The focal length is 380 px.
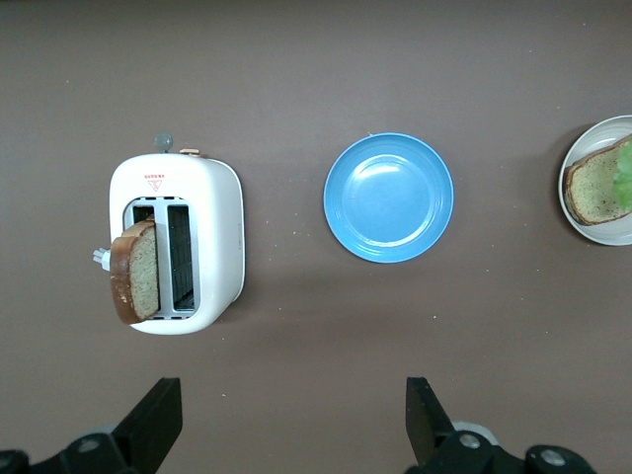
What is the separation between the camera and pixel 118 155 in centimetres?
60.0

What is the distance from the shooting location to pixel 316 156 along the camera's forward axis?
60.0 cm

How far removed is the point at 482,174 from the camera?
60.4 centimetres

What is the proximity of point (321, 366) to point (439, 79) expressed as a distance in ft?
1.64

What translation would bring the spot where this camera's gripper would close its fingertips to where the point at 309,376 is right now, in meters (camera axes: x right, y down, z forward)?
(-0.006, 0.167, 0.482)

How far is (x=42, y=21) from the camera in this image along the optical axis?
1.884 ft

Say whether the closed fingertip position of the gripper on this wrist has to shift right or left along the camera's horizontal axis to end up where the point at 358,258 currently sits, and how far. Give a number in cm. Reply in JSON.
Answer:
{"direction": "right", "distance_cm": 7.4}

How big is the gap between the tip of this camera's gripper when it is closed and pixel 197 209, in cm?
33.0

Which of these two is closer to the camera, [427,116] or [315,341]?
[427,116]

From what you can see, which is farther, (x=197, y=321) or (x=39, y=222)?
(x=39, y=222)

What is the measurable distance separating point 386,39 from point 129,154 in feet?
1.43

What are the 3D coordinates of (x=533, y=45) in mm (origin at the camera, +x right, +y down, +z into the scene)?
(327, -298, 578)

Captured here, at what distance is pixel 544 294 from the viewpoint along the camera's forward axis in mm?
628

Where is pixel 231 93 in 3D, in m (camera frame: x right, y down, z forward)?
(-0.136, -0.229, 0.588)

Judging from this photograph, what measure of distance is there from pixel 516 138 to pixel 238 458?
0.71m

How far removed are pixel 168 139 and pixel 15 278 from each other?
1.330ft

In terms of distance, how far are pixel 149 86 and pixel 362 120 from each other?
0.33m

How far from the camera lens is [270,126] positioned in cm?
59.5

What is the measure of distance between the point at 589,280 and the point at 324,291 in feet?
1.43

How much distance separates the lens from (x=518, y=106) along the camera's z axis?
590 millimetres

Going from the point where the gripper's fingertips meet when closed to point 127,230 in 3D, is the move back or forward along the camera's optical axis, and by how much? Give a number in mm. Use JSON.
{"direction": "forward", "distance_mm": 255}

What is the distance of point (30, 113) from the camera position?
59.2 cm

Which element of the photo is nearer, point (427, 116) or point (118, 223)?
point (118, 223)

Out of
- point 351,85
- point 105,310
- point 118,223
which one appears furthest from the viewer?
point 105,310

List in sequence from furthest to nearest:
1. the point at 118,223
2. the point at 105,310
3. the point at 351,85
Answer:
the point at 105,310, the point at 351,85, the point at 118,223

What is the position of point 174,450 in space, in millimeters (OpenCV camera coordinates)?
(-254, 367, 665)

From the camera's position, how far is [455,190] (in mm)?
607
